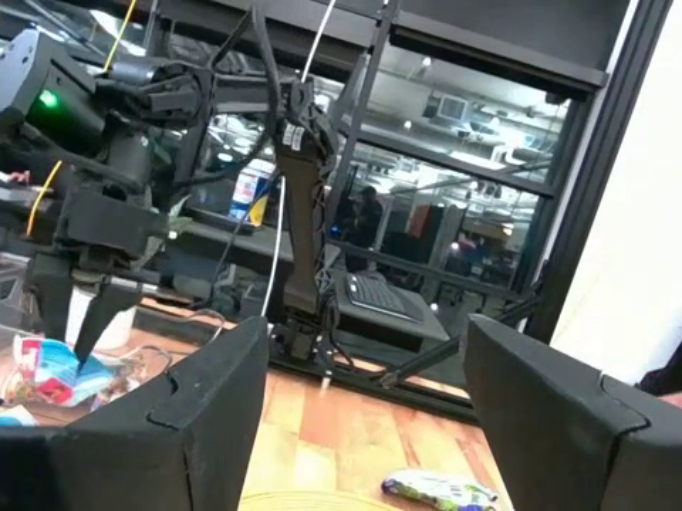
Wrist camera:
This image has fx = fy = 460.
Guess how far point (434,171) is from the lens.
[A] 10.24 m
[B] 3.54 m
[C] 2.08 m
[D] 6.02 m
Answer:
B
which is nearer, point (46,462) or point (208,315)
[A] point (208,315)
[B] point (46,462)
Answer:
B
When you look at this picture and think about how far things are from the camera, which would you say is nearer, point (297,433) or point (451,159)?
[A] point (451,159)
[B] point (297,433)
Answer:
B
Are the camera and point (452,171) separated by more than 6 m?
[A] Yes
[B] No
Answer:
B
If I'm looking through this camera, how far away is point (473,202)?
[A] 10.57 m
[B] 3.56 m
[C] 2.06 m
[D] 6.13 m
Answer:
B
